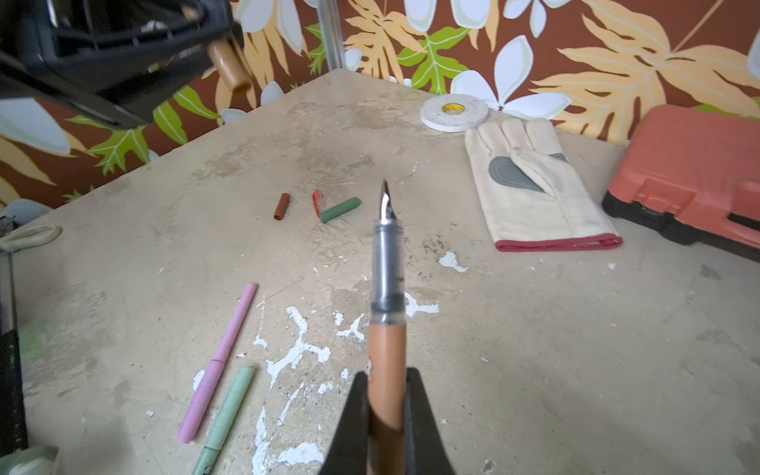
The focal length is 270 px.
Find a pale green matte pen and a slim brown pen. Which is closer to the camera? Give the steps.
Pale green matte pen: at (220, 429), depth ≈ 21.3 cm
Slim brown pen: at (386, 390), depth ≈ 7.8 cm
Depths: 7.8 < 21.3
Answer: slim brown pen
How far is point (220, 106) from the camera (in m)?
0.593
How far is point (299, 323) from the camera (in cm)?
27.2
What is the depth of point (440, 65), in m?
0.562
